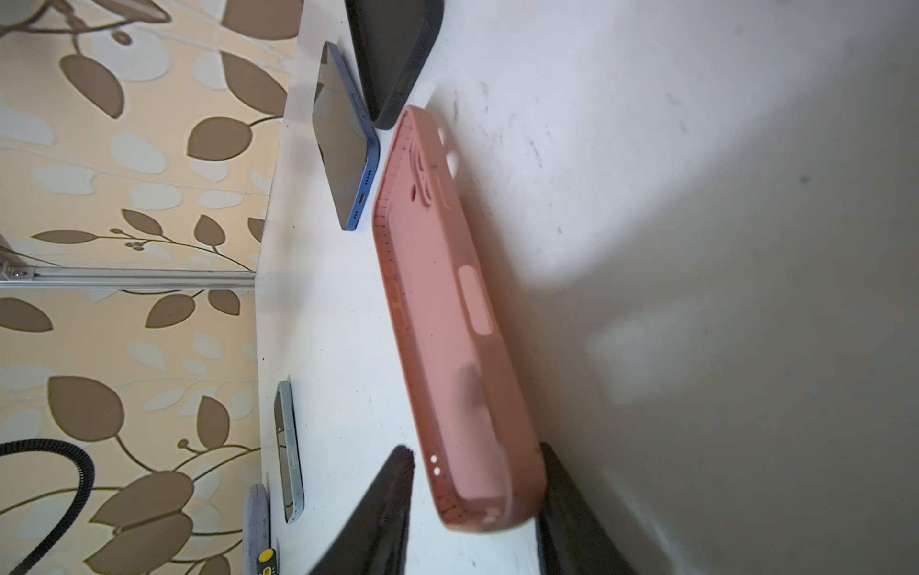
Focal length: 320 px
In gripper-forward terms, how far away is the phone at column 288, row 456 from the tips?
19 cm ahead.
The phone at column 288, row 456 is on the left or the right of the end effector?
My answer: left.
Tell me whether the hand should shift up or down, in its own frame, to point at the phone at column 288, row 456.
The gripper should go down.
